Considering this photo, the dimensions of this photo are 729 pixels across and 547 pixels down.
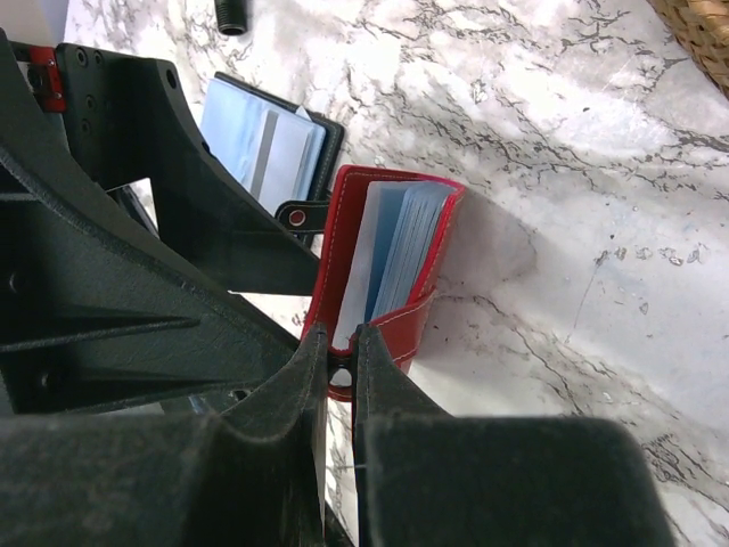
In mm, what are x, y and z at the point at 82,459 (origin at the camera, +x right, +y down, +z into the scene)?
(-20, 13, 31)

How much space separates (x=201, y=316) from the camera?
5.08 inches

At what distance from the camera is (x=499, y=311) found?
22.1 cm

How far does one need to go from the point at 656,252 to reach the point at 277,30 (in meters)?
0.278

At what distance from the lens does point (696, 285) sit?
167 millimetres

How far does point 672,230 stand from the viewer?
17.1cm

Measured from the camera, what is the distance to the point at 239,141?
33.6 centimetres

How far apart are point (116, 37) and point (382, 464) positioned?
60.7 cm

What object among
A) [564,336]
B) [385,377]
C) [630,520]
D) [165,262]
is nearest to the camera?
[630,520]

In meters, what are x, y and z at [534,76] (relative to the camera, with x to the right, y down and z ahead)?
(0.075, -0.090, 0.200)

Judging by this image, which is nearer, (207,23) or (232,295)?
(232,295)

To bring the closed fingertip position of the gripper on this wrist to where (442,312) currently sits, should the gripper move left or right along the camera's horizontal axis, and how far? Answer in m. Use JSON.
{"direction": "right", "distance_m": 0.046}

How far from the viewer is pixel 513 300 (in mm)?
216

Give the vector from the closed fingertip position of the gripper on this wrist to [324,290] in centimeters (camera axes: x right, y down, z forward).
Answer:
(-1.2, -1.4, 2.9)

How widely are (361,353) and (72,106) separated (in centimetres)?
12.8

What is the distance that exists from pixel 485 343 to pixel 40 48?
0.701ft

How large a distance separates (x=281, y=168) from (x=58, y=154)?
199mm

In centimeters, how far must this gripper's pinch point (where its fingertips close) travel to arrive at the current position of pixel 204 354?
4.6

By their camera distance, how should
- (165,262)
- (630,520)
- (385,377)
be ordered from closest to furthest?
(630,520) → (385,377) → (165,262)

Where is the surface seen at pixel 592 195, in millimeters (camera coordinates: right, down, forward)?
(96, -35, 189)

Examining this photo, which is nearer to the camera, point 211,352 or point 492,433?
point 492,433

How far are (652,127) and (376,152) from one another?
0.460 ft

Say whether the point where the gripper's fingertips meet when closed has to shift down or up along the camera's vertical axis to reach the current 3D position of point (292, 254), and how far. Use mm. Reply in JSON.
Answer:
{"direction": "up", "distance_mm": 29}

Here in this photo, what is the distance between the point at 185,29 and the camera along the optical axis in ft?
1.293

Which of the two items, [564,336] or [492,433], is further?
[564,336]

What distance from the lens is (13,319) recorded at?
0.117m

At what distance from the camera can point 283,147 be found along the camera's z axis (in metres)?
0.303
